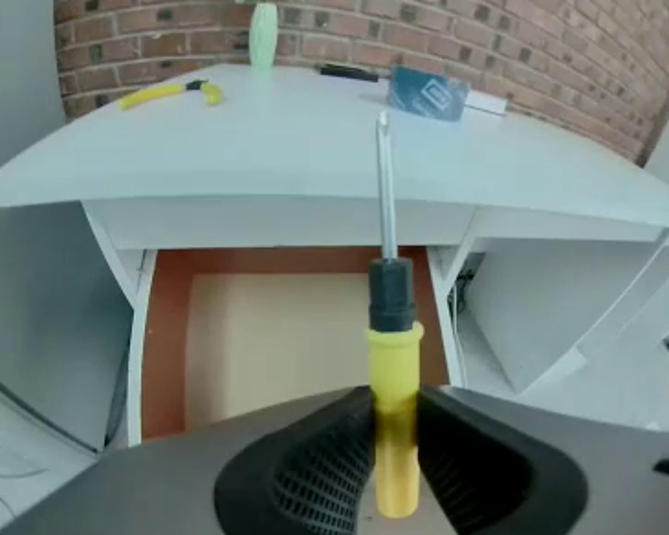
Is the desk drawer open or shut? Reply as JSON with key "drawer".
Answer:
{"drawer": "open"}
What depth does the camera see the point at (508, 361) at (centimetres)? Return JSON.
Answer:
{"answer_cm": 78.0}
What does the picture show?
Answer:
A gripper holds a yellow and black tool in front of a white desk, with a few items on the desktop and a brick-patterned wall behind.
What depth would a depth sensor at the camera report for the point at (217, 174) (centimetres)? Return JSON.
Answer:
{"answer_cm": 11.5}
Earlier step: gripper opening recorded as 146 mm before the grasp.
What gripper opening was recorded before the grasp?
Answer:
The recorded gripper opening was 146 mm.
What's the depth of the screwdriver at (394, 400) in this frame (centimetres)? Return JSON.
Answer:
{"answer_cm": 9.9}
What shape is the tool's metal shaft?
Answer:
It is long, thin and straight.
